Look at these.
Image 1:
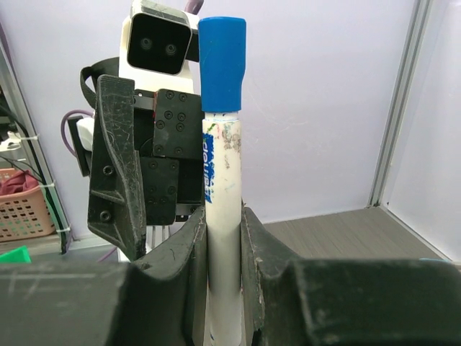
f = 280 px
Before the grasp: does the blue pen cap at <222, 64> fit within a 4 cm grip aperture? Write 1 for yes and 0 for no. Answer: 1
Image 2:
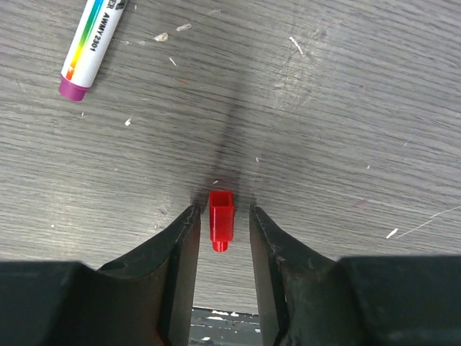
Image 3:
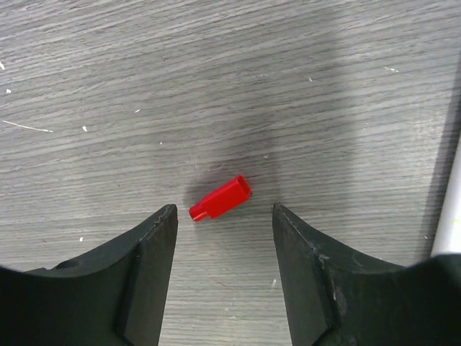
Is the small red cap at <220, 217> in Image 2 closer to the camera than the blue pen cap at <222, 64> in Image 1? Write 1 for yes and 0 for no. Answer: 0
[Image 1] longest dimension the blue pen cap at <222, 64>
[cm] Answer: Approx. 3.1 cm.
